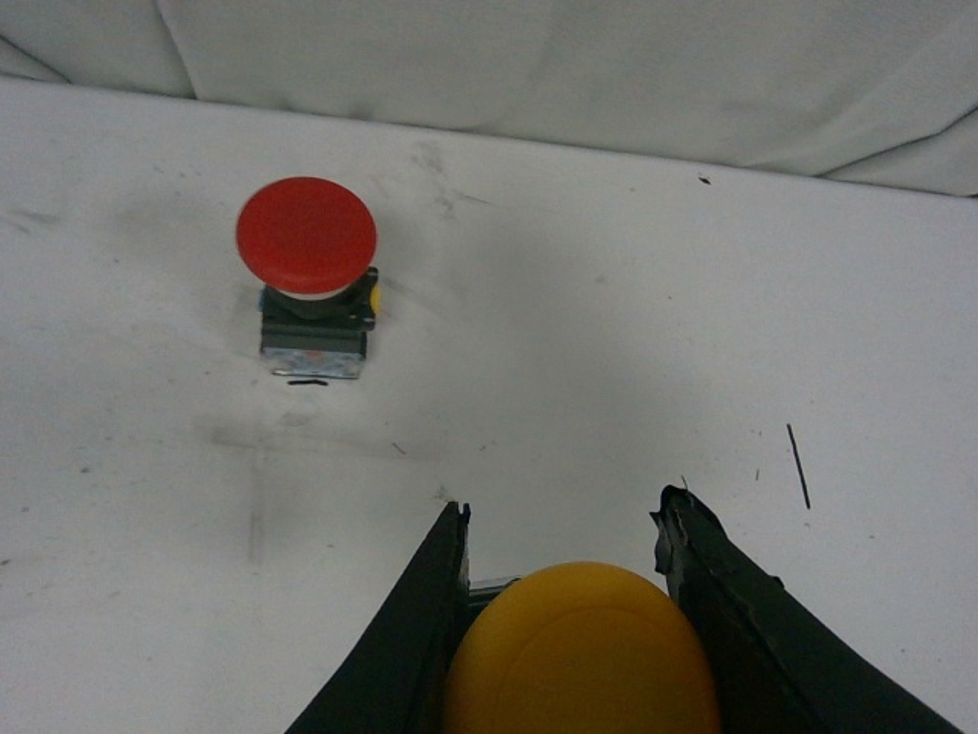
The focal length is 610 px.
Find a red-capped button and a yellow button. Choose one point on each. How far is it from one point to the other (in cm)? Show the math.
Red-capped button: pixel (309, 276), depth ~ 16.9 cm
Yellow button: pixel (581, 650), depth ~ 7.3 cm
Difference across the image ~ 8.6 cm
Depth difference = 16.9 - 7.3 = 9.6 cm
Straight-line distance = sqrt(difference across the image**2 + depth difference**2) = sqrt(8.6**2 + 9.6**2) = 12.9 cm
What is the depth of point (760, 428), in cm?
26.9
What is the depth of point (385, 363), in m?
0.243
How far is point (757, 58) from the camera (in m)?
0.247
